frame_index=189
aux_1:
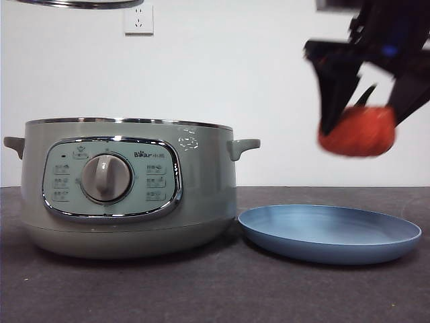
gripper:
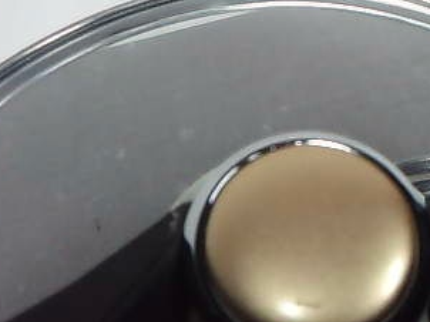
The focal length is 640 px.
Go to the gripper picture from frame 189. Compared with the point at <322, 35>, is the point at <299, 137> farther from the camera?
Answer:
No
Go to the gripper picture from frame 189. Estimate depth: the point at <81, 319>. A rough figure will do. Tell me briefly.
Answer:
That's 91mm.
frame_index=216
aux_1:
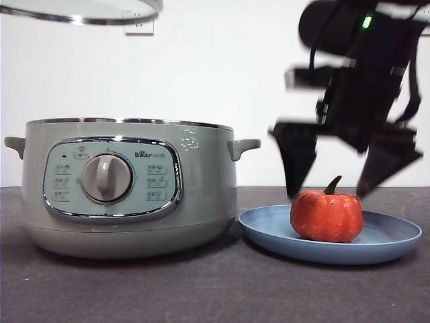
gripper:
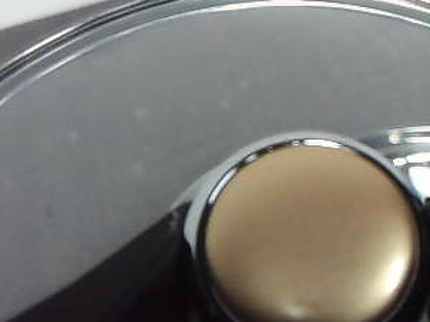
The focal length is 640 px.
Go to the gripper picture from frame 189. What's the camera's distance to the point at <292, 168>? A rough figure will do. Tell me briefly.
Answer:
Depth: 112mm.
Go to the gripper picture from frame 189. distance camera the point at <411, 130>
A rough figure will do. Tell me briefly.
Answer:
The depth is 181mm.
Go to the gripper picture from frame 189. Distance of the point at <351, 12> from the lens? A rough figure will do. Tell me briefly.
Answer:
Roughly 193mm.
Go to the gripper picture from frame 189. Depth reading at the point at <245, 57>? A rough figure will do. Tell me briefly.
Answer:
Roughly 196mm from the viewpoint.
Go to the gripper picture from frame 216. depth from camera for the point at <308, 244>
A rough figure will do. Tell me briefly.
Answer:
I'd say 105mm.
